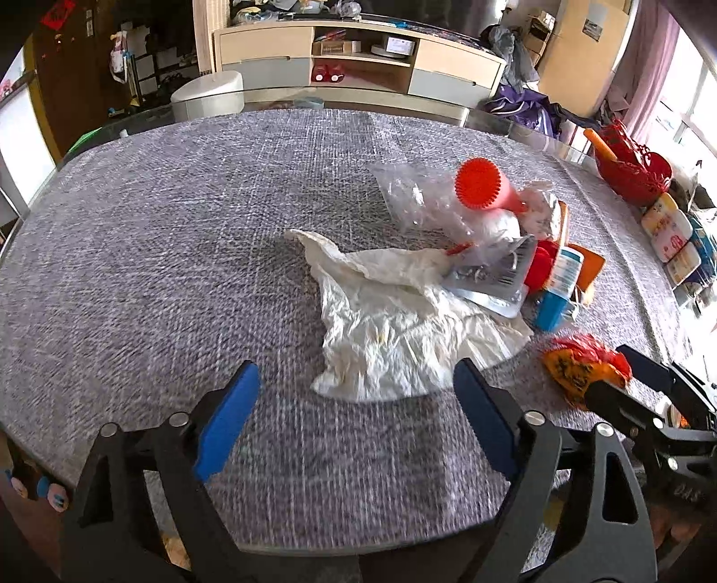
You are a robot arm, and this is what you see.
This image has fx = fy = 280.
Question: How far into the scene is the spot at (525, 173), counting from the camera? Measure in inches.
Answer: ~10.8 inches

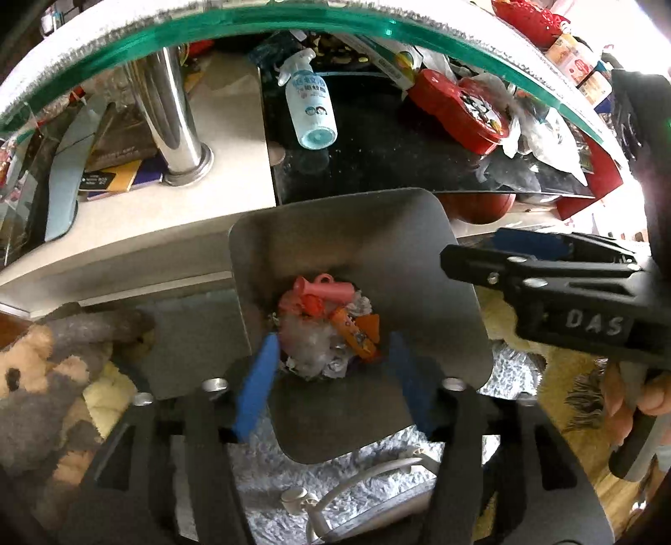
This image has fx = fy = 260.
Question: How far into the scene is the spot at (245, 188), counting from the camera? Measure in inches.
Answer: ~7.8 inches

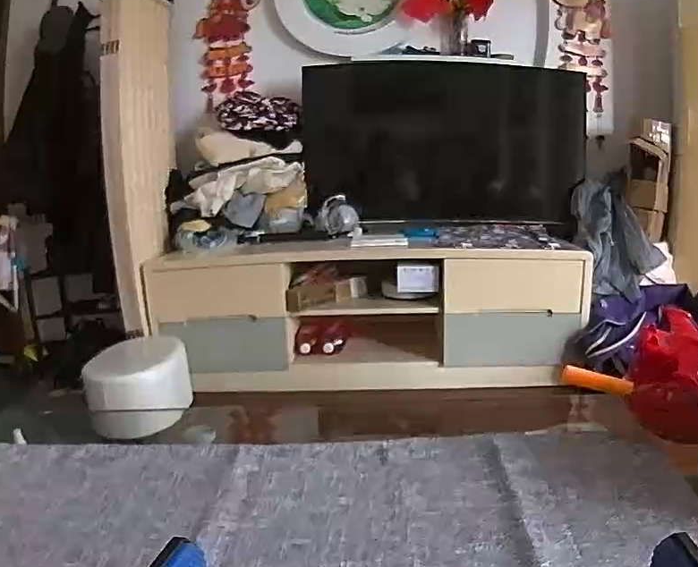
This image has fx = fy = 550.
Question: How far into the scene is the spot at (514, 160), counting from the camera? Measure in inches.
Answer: ~79.7 inches

